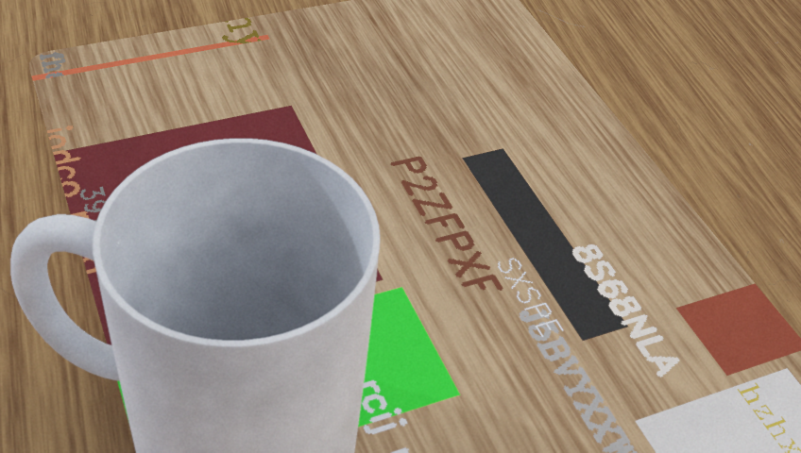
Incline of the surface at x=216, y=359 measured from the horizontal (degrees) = 90
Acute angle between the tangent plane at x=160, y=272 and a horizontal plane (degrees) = 89
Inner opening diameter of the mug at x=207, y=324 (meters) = 0.068
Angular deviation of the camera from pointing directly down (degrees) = 44
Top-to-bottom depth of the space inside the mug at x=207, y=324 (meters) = 0.093
